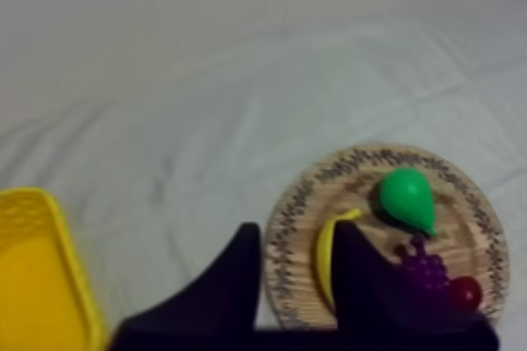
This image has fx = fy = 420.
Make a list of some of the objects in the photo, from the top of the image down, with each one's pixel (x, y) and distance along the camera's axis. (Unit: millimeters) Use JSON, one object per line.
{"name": "green toy fruit", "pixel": [406, 195], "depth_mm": 495}
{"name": "round patterned plate", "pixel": [470, 240], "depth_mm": 521}
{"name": "yellow toy banana", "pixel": [324, 241], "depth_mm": 489}
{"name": "purple toy grapes", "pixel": [426, 271], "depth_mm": 447}
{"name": "red toy fruit", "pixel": [465, 292], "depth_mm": 440}

